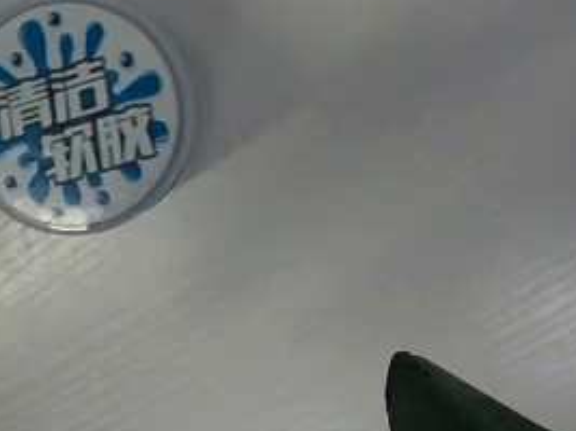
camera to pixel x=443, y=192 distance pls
11.5 inches
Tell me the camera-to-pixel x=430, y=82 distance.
11.3 inches
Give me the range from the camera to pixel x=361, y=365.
11.8 inches
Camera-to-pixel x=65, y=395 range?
11.8 inches
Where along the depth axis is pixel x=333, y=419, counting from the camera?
11.9 inches
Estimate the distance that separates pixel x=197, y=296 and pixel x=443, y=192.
3.6 inches
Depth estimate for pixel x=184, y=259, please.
11.6 inches
